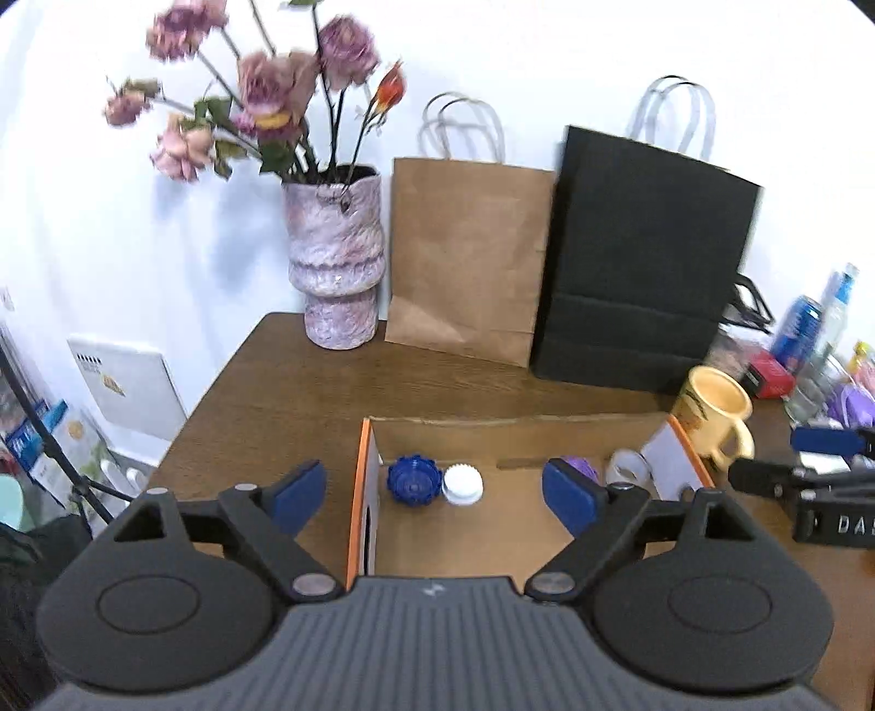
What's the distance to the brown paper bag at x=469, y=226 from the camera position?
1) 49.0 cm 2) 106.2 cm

1)

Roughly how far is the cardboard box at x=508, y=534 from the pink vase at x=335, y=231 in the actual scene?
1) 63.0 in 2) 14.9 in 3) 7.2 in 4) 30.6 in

2)

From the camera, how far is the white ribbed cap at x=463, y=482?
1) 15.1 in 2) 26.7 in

1)

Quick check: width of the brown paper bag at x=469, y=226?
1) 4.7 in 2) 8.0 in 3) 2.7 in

2)

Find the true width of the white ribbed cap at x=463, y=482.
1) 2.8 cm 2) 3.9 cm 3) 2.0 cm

2)

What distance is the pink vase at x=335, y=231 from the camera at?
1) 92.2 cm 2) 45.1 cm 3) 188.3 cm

2)

